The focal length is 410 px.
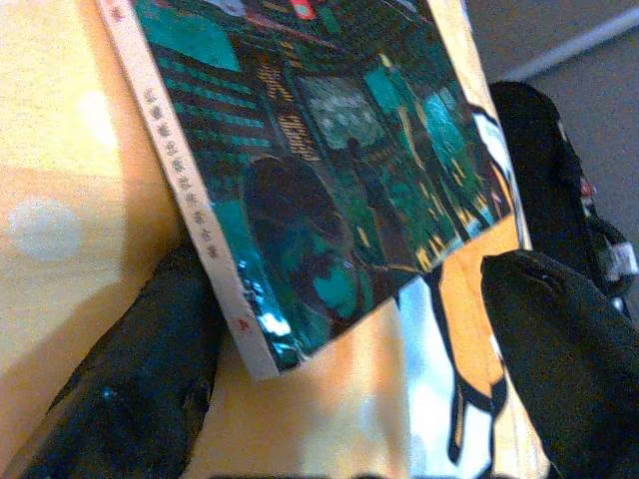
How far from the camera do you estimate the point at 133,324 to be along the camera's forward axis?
0.07 meters

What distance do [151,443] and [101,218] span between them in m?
0.04

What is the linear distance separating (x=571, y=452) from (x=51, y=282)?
0.308 ft

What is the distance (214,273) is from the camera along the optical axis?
75mm

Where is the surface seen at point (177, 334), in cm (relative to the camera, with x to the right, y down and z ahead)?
(-2.4, 1.6, 6.9)

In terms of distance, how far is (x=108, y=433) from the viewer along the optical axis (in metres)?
0.06

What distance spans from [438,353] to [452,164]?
0.07m

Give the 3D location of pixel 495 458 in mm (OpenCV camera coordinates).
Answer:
(73, 90, 169)

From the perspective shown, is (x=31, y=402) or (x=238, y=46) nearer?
(x=31, y=402)

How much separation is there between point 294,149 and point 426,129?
77mm

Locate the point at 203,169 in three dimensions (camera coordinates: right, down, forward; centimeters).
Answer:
(-2.1, -1.3, 7.2)

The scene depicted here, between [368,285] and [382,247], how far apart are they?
0.045 feet

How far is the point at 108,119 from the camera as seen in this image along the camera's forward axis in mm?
77

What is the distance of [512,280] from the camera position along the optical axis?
0.285 ft

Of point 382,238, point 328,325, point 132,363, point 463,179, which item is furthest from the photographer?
point 463,179

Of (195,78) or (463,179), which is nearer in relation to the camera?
(195,78)

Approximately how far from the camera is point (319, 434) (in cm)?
9.6

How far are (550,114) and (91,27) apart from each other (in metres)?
0.75

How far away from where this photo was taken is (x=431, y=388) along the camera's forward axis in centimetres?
14.3

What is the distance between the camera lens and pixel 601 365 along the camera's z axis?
0.208 feet

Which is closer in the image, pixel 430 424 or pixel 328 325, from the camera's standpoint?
pixel 328 325

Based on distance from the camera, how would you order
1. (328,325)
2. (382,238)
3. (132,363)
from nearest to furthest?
(132,363), (328,325), (382,238)

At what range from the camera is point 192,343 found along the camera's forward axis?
0.07 meters
